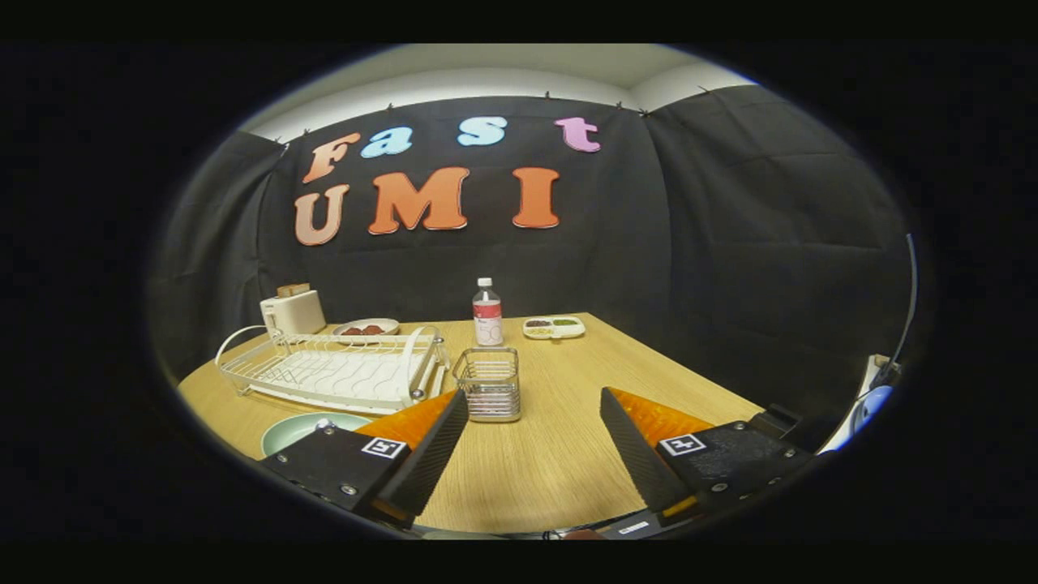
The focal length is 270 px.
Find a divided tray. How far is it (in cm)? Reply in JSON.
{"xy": [554, 326], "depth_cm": 67.1}
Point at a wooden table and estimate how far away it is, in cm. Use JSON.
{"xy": [559, 454], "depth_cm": 23.1}
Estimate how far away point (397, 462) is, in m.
0.07
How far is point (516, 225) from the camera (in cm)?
82.5
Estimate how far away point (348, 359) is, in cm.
44.4
